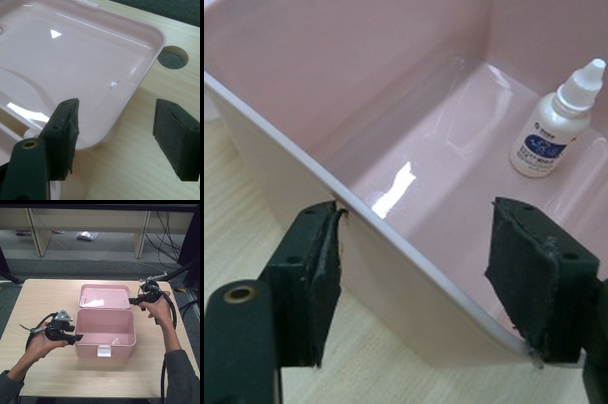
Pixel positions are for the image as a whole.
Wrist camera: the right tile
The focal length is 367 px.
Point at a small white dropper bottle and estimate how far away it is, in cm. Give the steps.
Pixel: (551, 127)
Endpoints: (519, 170), (603, 61)
Apparent span = √((603 - 519)² + (170 - 61)²) = 138 px
Actual span ≈ 8.0 cm
Distance from the camera = focal length · actual span / apparent span = 367 · 8.0 / 138 = 21.3 cm
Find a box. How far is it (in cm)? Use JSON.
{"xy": [284, 93], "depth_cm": 19.3}
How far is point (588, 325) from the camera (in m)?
0.070
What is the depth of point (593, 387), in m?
0.067
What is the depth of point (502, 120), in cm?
26.9
